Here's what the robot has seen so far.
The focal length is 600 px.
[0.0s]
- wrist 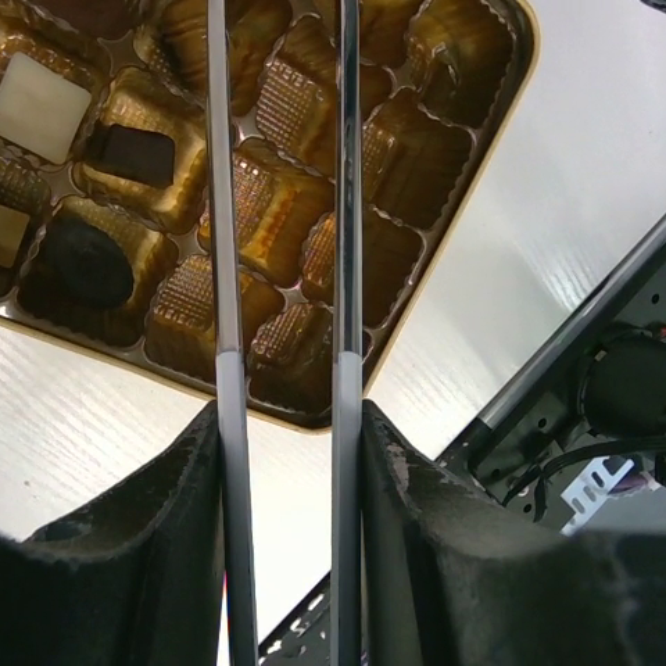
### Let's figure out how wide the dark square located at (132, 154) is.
Roughly 1.7 cm.

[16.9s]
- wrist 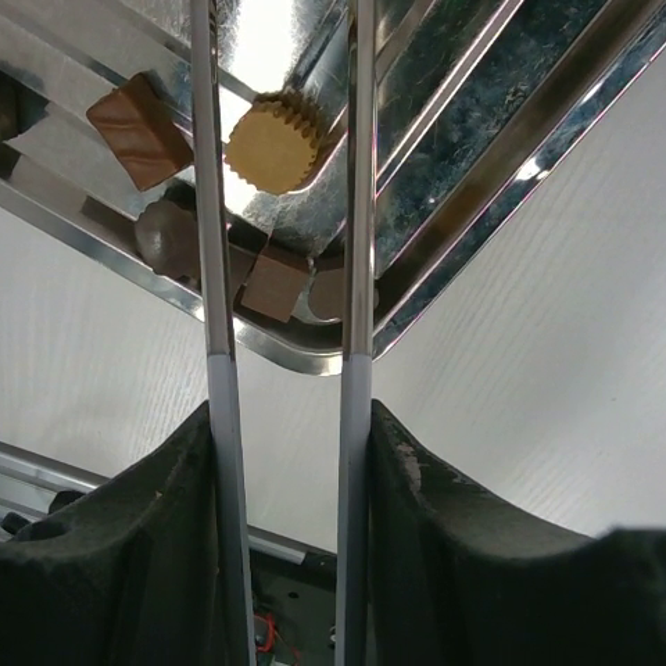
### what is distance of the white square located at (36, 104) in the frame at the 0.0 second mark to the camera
Roughly 19.6 cm.

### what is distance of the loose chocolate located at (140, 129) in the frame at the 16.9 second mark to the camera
Roughly 20.1 cm.

